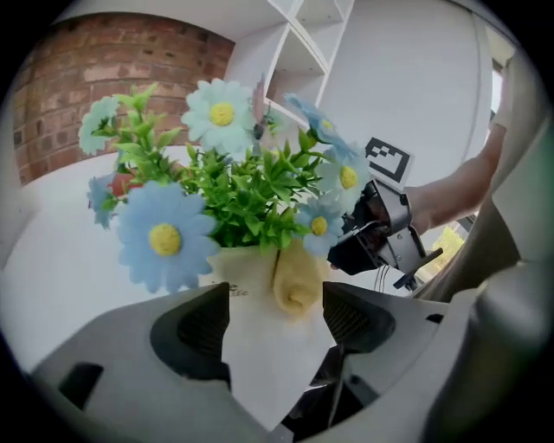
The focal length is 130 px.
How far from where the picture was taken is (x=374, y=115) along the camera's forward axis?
508 mm

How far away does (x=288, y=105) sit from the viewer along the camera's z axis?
46.9 centimetres

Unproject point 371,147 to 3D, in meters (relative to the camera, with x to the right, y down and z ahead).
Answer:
(0.109, -0.085, 0.121)

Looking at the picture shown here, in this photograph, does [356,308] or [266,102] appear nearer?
[356,308]

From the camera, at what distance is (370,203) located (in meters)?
0.119

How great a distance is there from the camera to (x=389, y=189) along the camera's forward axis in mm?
101

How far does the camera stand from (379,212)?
0.113 m

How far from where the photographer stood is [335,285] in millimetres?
77

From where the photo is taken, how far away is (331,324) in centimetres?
7.1

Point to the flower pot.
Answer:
(256, 355)

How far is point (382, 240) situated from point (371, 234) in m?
0.019

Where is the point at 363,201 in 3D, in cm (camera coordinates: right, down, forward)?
(8.9, -2.0, 12.2)

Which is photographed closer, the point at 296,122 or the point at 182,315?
the point at 182,315

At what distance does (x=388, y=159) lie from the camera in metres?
0.109

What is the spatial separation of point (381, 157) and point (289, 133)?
0.510 meters

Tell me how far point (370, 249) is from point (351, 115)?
33.05 inches

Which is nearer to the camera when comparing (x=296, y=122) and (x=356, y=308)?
(x=356, y=308)
